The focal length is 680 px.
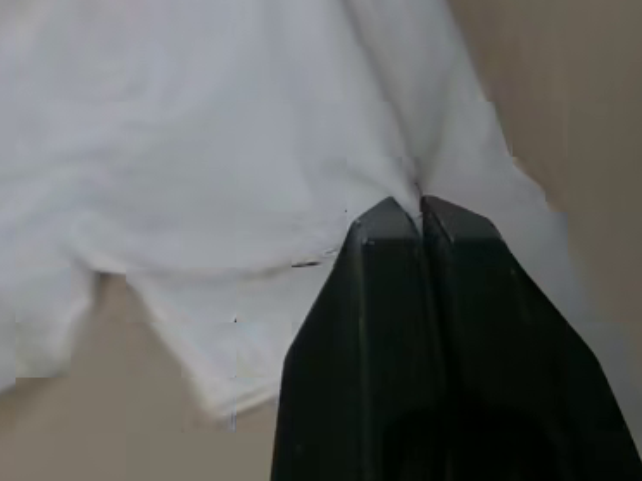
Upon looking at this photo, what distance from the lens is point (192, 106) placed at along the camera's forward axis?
0.259 metres

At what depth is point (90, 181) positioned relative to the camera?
0.272 m

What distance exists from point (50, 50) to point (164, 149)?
10.0 cm

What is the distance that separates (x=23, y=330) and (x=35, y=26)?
0.495 ft

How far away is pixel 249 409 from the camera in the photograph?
0.232 m

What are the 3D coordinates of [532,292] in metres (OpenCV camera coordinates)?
(0.022, 0.005, 0.071)

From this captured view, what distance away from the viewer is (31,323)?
266mm

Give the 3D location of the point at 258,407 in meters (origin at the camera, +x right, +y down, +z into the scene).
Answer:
(-0.021, 0.054, 0.229)

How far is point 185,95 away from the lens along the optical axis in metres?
0.263

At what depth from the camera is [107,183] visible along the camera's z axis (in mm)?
268

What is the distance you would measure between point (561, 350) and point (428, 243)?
22 mm

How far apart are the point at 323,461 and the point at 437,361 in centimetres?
1.5

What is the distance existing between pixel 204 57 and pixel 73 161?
70mm

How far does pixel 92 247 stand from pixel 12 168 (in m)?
0.070

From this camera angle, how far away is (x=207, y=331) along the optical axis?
0.230 m

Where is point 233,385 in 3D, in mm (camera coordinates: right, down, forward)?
(-28, 47, 228)

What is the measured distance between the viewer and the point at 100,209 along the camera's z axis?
10.38 inches

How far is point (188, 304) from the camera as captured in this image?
235 mm
